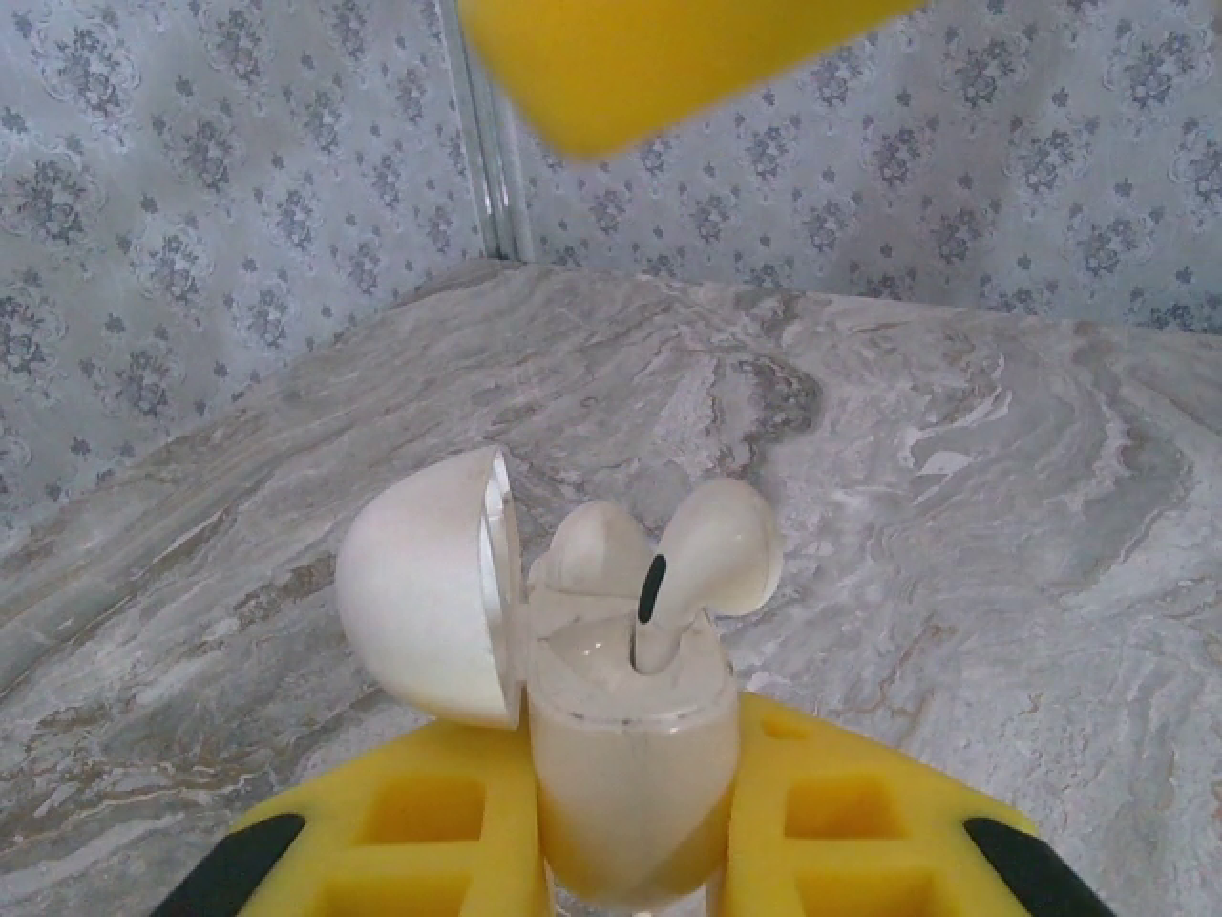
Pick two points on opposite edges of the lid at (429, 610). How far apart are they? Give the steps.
Real span: about 2.3 cm
Edges: (429, 469), (429, 711)
Span in pixels = 711 - 469 = 242 px
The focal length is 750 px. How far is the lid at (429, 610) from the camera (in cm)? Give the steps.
Depth = focal length * real span / span in pixels = 750 * 2.3 / 242 = 7.1 cm
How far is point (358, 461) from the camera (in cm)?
49.1
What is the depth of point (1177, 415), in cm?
45.7
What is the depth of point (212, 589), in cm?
39.8
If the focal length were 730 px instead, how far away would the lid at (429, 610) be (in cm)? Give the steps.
Depth = focal length * real span / span in pixels = 730 * 2.3 / 242 = 6.9 cm
